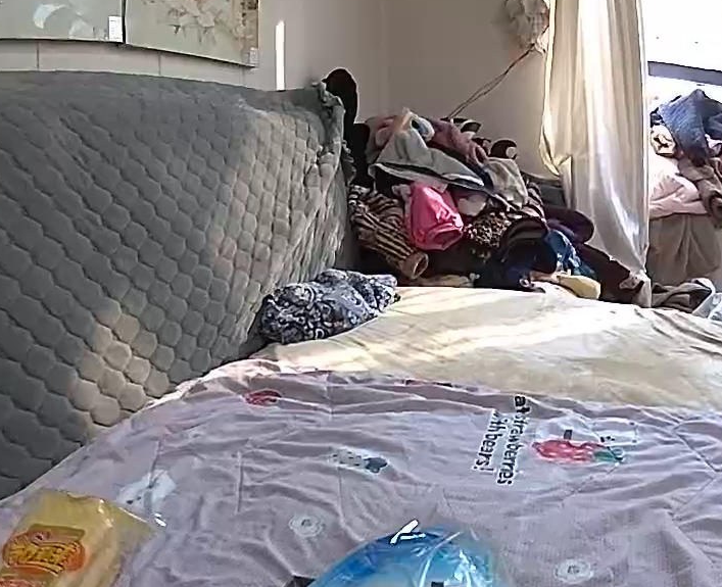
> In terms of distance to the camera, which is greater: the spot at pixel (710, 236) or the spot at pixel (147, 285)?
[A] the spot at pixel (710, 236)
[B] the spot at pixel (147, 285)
A
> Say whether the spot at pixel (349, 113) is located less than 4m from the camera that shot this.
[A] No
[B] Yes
B
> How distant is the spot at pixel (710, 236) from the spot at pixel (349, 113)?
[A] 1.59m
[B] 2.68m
A
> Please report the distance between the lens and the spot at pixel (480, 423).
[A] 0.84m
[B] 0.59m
A
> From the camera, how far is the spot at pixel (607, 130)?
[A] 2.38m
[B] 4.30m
A
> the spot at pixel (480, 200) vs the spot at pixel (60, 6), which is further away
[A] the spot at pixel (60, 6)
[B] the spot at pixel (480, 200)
B
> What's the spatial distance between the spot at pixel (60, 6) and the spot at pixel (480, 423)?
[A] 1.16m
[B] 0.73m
A
